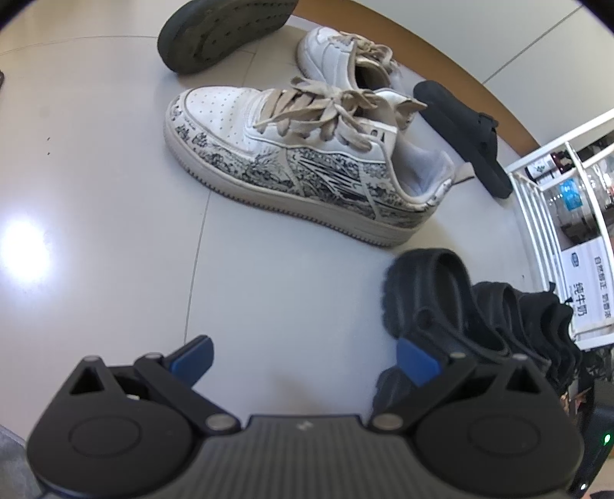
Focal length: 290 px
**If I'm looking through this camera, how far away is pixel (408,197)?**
229mm

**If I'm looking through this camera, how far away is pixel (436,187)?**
232mm

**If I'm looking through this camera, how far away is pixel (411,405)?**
65mm

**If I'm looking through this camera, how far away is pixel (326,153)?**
215mm

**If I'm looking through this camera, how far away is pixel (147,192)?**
227mm

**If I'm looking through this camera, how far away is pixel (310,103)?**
212mm

